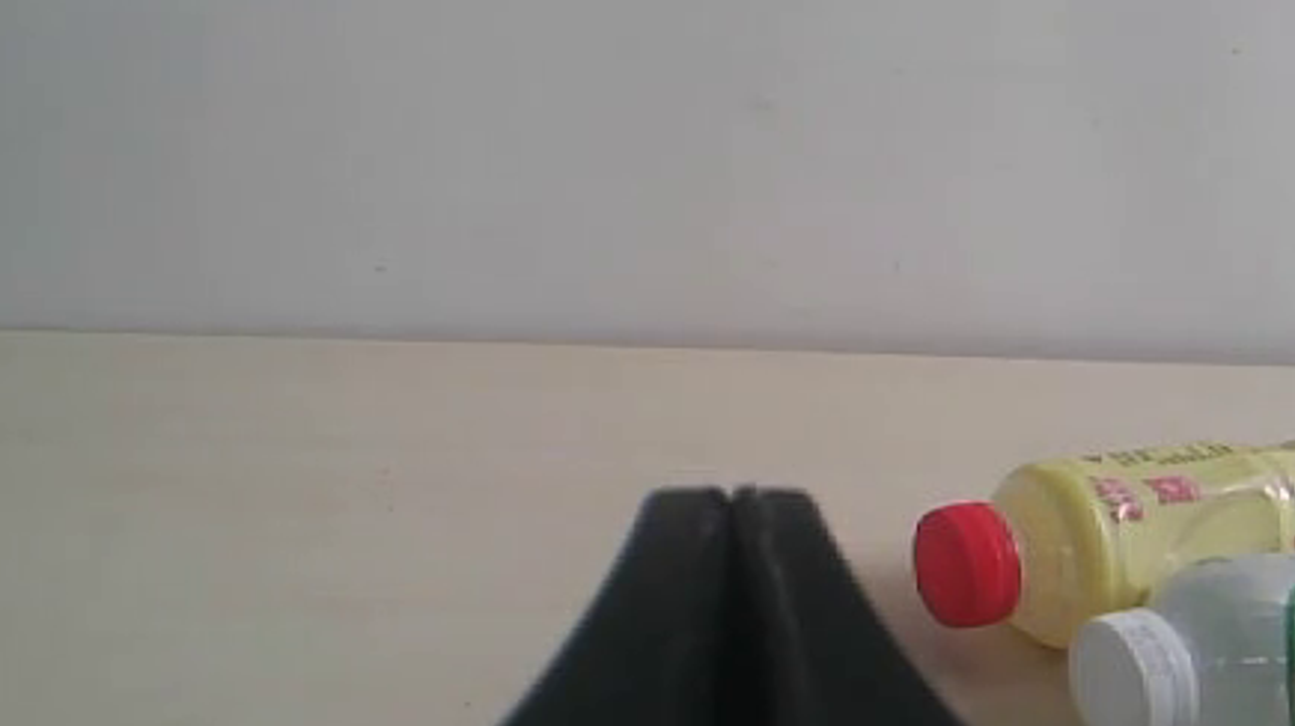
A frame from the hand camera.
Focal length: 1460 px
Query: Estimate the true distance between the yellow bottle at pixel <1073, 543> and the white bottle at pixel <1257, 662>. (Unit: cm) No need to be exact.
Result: 7 centimeters.
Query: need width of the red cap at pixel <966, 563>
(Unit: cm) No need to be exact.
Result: 4 centimeters.
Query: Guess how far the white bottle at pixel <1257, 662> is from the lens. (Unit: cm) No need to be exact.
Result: 44 centimeters.
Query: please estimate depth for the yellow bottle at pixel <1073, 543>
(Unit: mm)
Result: 489 millimeters.
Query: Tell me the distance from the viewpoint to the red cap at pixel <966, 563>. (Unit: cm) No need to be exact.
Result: 49 centimeters.
